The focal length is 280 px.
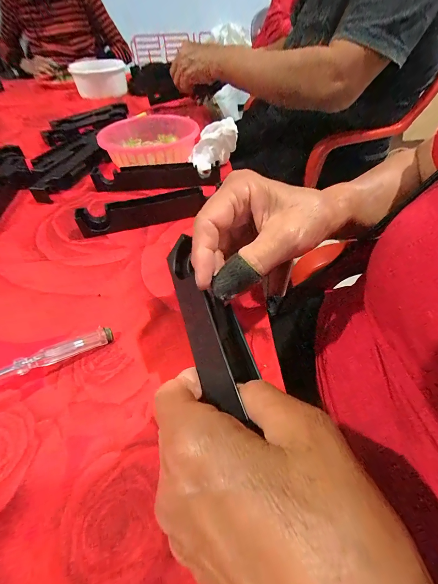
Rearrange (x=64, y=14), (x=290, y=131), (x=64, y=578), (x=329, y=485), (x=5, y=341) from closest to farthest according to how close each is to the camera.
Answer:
(x=329, y=485) → (x=64, y=578) → (x=5, y=341) → (x=290, y=131) → (x=64, y=14)

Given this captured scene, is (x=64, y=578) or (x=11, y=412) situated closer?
(x=64, y=578)

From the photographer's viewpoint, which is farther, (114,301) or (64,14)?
(64,14)

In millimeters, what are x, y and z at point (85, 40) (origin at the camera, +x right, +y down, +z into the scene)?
(-525, -985, 1079)

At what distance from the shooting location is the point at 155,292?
27.9 cm

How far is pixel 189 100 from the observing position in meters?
0.719

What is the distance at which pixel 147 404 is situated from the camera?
0.203 meters

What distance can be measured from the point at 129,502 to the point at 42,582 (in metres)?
0.049

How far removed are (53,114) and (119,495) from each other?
983 mm

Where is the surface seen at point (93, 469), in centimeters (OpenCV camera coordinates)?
(-8.0, 11.4, 17.7)

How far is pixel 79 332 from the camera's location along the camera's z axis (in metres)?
0.251

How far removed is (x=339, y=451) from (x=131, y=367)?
16.7 centimetres

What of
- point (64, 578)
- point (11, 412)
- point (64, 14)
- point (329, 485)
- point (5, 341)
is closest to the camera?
point (329, 485)

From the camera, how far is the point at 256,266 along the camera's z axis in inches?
6.96

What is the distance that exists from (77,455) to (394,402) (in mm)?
209

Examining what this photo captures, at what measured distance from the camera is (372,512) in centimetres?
8.0

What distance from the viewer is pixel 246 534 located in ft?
0.277

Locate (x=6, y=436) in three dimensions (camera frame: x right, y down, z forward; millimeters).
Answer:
(-147, 101, 191)

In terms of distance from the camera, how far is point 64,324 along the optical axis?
25.6cm

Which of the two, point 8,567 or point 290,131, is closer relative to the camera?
point 8,567

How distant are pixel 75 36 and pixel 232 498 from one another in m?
1.522

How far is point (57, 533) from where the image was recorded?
0.155 meters

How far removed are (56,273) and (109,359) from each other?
0.142 m
